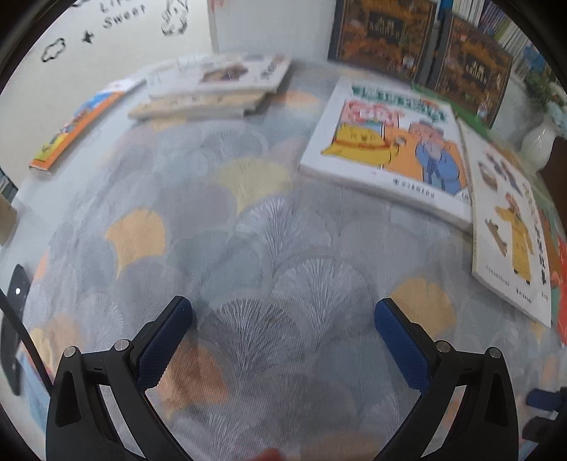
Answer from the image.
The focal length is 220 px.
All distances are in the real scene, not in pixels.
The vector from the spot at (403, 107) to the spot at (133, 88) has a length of 46.0cm.
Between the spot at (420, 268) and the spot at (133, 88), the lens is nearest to the spot at (420, 268).
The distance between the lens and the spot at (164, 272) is 11.0cm.
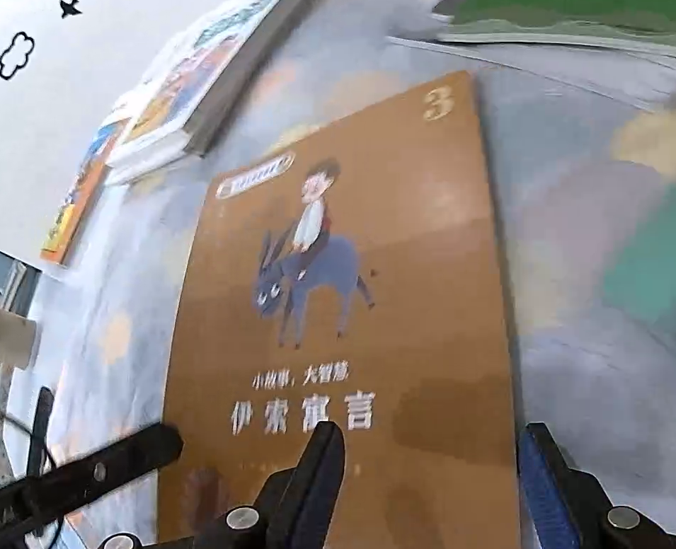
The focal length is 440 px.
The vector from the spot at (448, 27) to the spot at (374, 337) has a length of 15.4cm.
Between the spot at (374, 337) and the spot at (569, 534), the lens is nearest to the spot at (569, 534).
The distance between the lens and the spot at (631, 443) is 8.1cm.
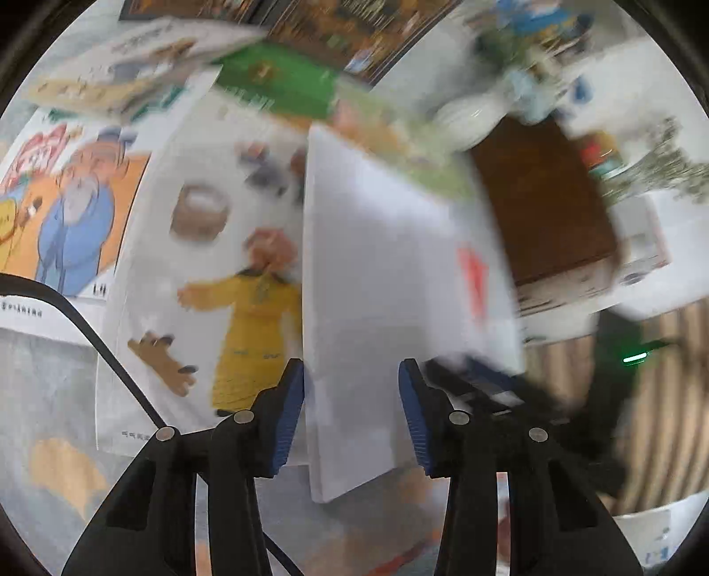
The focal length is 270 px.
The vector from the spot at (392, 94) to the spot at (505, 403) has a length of 45.0cm.
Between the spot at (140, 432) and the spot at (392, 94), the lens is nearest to the spot at (140, 432).
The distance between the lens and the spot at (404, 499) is 17.9cm.
